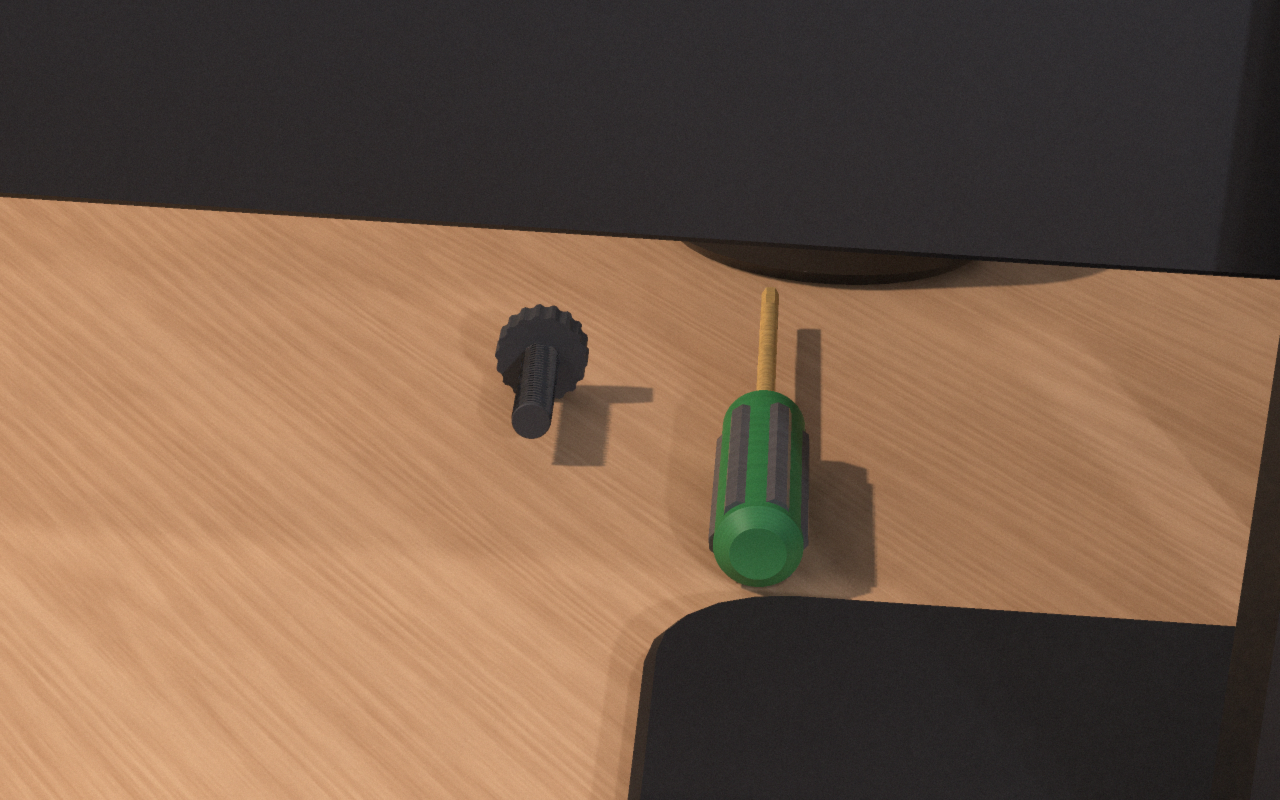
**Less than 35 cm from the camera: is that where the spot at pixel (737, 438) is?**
No

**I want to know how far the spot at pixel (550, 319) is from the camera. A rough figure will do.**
About 57 cm

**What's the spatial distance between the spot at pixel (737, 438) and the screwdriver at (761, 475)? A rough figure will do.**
About 2 cm

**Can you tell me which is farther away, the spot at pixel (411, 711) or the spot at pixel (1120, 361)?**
The spot at pixel (1120, 361)

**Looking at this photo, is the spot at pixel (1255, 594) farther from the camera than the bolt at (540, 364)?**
No

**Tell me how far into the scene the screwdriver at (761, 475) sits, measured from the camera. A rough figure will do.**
About 51 cm

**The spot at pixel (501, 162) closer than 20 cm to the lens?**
No

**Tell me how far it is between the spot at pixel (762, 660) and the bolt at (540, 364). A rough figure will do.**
About 12 cm

